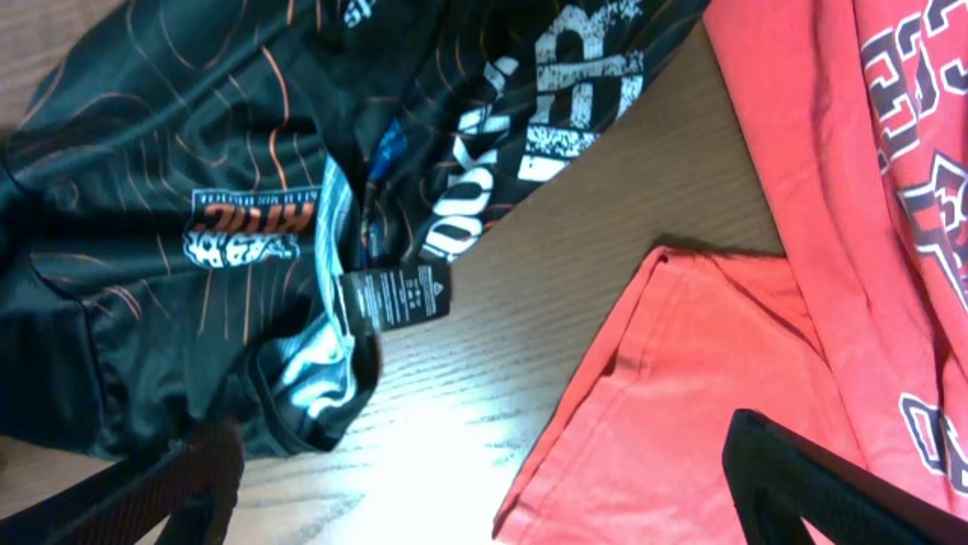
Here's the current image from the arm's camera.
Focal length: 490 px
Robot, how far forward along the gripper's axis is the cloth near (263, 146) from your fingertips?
6.9 in
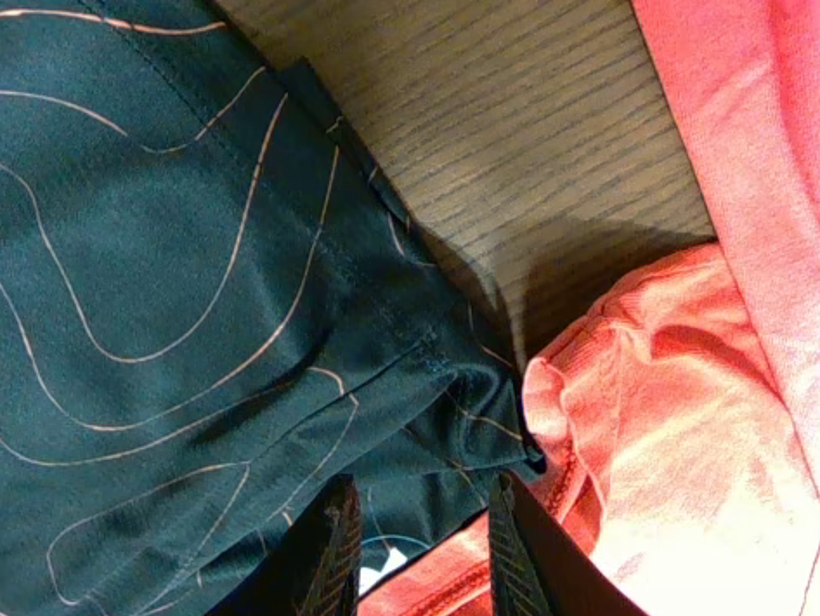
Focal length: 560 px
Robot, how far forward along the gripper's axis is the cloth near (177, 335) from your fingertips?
2.4 in
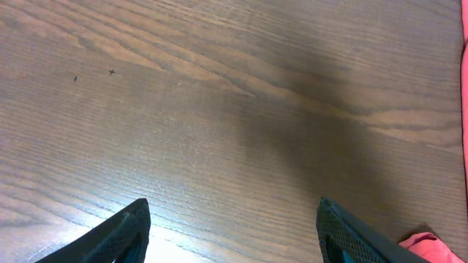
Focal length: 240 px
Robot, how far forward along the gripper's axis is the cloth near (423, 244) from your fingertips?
4.2 in
